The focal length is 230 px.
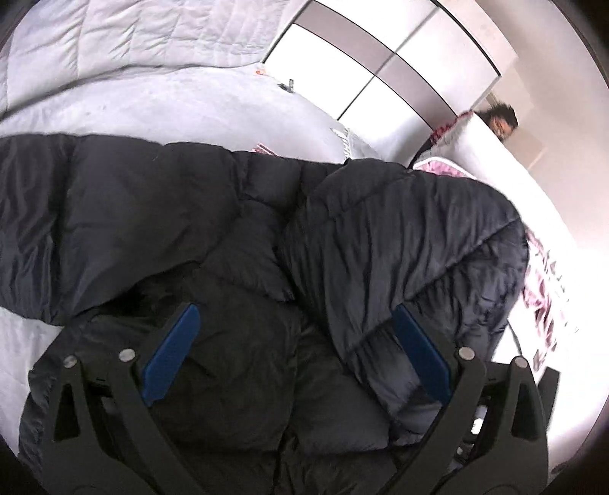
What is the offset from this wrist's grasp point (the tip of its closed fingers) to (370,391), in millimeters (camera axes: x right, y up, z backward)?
(60, -86, -29)

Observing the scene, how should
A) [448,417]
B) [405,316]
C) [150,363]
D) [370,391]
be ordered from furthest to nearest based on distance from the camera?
[370,391] > [405,316] > [150,363] > [448,417]

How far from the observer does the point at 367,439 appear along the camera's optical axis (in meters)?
0.131

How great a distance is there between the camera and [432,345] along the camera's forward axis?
0.073m

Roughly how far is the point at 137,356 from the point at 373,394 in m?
0.176

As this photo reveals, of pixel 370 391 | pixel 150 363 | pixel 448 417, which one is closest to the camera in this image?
pixel 448 417

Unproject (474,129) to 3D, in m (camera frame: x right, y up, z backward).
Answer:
(0.353, 0.235, -0.324)

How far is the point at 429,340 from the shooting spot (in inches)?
3.02

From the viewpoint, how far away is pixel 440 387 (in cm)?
6.0

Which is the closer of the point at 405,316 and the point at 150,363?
the point at 150,363

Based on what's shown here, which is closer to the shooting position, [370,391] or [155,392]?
[155,392]

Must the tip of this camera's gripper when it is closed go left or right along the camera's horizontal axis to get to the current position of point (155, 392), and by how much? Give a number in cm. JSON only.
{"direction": "left", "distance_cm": 4.9}

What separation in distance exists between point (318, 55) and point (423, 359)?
205.0 cm

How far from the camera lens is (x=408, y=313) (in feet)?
0.319

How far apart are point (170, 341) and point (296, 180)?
0.709 ft

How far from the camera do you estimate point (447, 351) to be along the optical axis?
0.068m

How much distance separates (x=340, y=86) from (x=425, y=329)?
1.998m

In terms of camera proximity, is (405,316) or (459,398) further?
(405,316)

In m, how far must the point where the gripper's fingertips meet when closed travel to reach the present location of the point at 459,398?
0.098

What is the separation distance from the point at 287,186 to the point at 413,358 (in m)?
0.205

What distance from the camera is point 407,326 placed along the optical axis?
0.095 m

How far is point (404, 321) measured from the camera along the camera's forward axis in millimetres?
99

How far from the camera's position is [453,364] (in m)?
0.061

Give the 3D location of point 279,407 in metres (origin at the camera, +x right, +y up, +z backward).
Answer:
(-0.012, -0.102, -0.122)

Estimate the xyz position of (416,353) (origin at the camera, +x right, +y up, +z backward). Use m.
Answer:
(0.051, -0.046, -0.084)

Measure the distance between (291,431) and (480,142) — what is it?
0.537 meters
